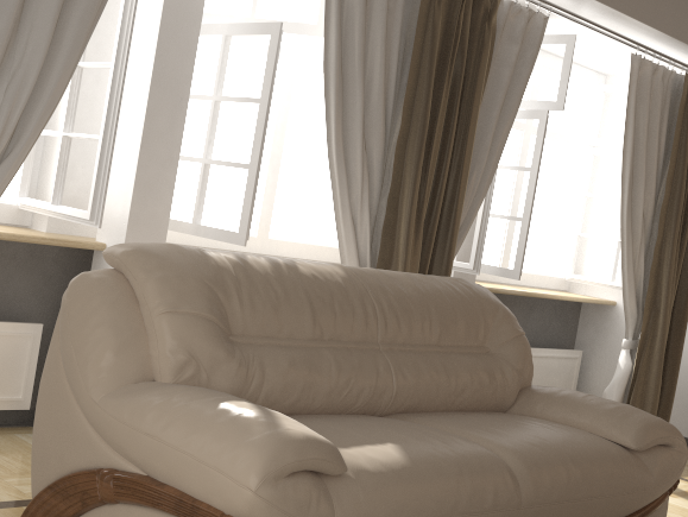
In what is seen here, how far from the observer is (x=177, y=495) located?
249cm

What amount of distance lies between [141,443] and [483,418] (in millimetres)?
1364

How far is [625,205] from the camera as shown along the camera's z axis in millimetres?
6089

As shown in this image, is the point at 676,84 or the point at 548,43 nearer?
the point at 548,43

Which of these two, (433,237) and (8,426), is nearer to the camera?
(8,426)

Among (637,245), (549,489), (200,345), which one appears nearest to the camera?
(200,345)

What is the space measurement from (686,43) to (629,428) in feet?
9.79

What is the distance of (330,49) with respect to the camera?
13.9 feet

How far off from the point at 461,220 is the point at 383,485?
2489 mm

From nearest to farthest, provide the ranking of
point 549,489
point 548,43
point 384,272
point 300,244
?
point 549,489 < point 384,272 < point 300,244 < point 548,43

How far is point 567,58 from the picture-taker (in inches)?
226

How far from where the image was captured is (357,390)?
3.31 meters

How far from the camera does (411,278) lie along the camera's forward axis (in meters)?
3.84

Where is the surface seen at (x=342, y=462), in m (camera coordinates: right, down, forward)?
(0.00, 0.49, 2.57)

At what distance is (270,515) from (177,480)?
0.92ft

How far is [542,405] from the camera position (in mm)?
3916

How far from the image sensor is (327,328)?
3.32 m

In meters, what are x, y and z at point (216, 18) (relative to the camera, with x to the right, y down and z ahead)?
(-0.56, -1.07, 4.62)

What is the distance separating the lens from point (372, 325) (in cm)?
348

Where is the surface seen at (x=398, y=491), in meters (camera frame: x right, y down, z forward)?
(0.14, 0.59, 2.70)

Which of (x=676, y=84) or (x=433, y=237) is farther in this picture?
(x=676, y=84)

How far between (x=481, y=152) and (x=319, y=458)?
2805 millimetres

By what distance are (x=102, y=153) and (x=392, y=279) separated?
3.70 feet
